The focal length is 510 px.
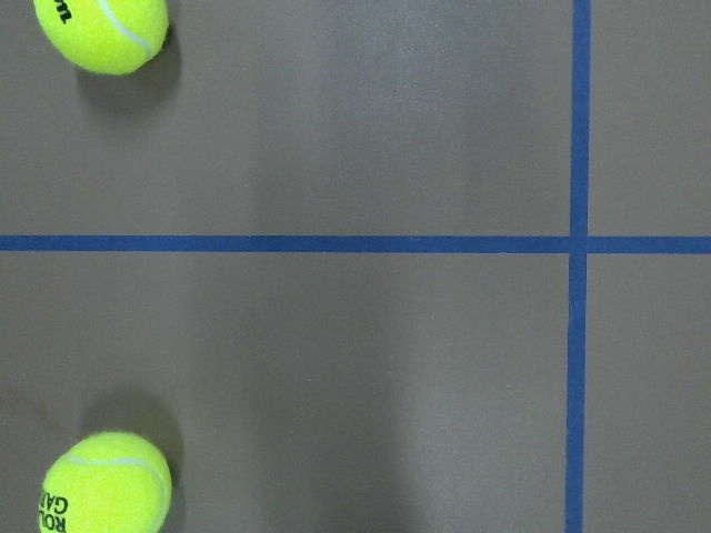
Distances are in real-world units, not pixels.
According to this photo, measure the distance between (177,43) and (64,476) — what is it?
0.258 metres

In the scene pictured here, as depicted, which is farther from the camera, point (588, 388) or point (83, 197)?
point (83, 197)

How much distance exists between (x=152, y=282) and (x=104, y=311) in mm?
37

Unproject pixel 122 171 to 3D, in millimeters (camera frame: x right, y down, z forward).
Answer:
(-147, -59, 323)

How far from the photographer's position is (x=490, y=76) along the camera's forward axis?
302 mm

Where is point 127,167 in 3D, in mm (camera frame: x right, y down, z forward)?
(-144, -62, 323)

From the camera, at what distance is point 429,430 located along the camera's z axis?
0.309m

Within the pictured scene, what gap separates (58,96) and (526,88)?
0.291m

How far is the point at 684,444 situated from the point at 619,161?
6.63 inches

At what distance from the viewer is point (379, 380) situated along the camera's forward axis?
31.1 centimetres

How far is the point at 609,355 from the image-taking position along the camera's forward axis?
29.8 centimetres

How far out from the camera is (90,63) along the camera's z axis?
28.2 cm

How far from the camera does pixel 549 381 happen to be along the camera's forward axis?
30.2 centimetres

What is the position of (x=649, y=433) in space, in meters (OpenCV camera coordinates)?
(0.170, 0.098, 0.297)

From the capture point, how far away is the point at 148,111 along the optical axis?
32.1 centimetres

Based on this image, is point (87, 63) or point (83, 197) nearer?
point (87, 63)

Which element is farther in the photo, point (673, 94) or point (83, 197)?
point (83, 197)

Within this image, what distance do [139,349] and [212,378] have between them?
0.166 feet

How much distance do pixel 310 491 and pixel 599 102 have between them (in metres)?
0.289

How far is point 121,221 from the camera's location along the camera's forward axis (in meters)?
0.324

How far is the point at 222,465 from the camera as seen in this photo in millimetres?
320
